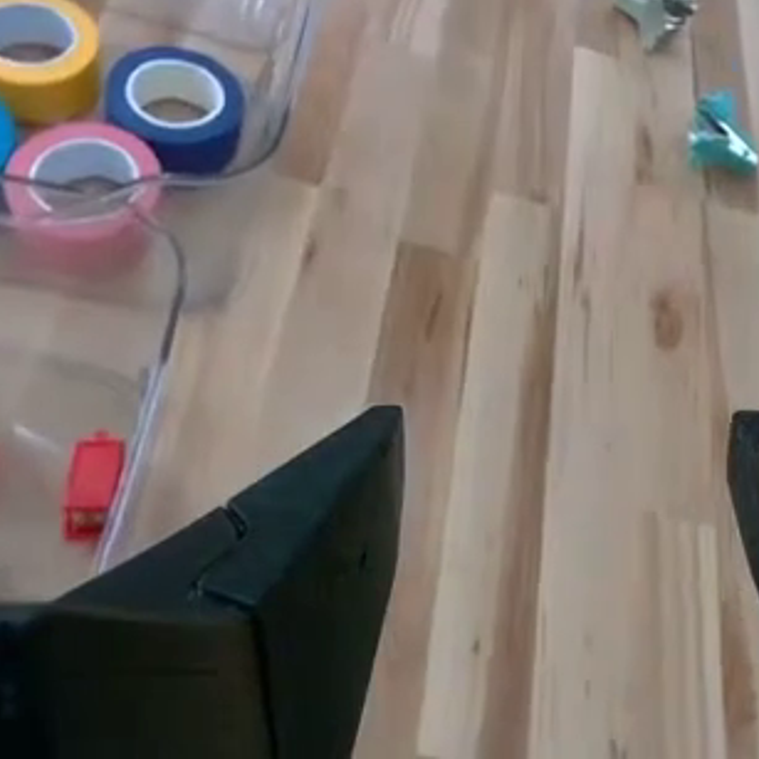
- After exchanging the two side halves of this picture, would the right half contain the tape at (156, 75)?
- yes
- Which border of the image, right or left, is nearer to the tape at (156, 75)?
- left
